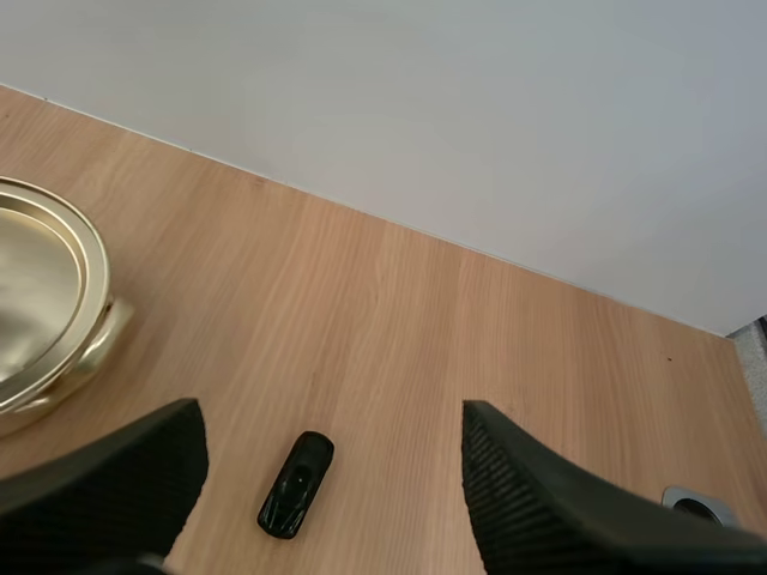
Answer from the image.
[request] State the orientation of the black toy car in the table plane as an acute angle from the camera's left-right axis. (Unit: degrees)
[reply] 67
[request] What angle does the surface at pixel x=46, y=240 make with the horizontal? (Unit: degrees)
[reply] 7
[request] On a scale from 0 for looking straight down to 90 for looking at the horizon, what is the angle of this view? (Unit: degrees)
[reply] 37
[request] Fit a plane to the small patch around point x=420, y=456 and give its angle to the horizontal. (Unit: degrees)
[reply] 0
